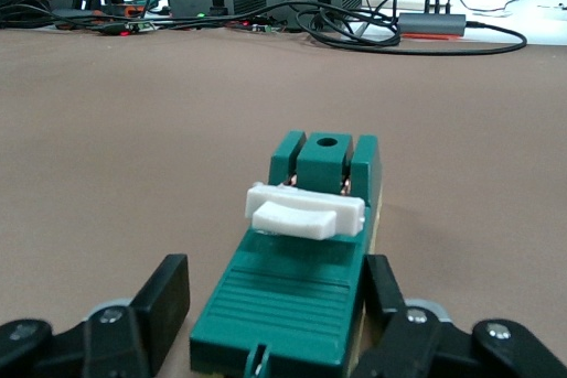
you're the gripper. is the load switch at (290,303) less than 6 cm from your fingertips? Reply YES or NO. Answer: YES.
